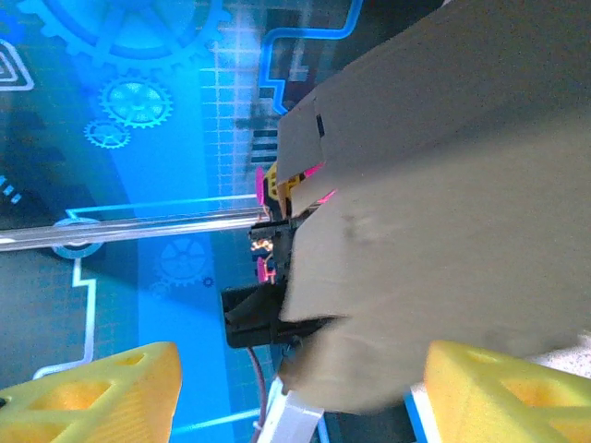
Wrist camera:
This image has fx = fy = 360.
relative depth the surface at (x=272, y=338) wrt the surface at (x=436, y=409) = 32.3 centimeters
relative depth the surface at (x=281, y=407) wrt the surface at (x=169, y=417) = 31.3 centimeters
the surface at (x=281, y=407) to the surface at (x=62, y=388) dist = 37.1 centimeters
sensor-to-surface at (x=139, y=400) distance = 7.2 centimeters
estimated depth of the surface at (x=62, y=388) = 7.0 centimeters
the surface at (x=88, y=396) depth estimate = 7.2 centimeters
the surface at (x=88, y=396)–the surface at (x=272, y=338) distance = 35.1 centimeters
